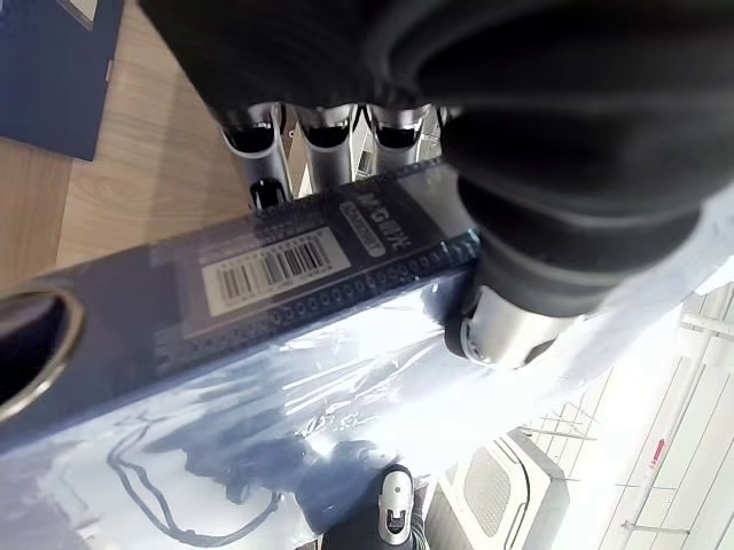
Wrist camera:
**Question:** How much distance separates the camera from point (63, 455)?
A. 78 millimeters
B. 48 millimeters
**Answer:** A

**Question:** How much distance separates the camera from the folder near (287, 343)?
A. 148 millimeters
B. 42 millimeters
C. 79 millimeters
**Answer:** C

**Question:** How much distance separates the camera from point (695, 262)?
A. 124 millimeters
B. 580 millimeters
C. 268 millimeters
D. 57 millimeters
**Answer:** A

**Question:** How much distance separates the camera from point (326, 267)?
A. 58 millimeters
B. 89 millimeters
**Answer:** B

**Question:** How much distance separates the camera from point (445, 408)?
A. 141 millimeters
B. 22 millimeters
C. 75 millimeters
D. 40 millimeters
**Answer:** A

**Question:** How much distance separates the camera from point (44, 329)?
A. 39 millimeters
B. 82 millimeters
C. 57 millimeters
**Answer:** B

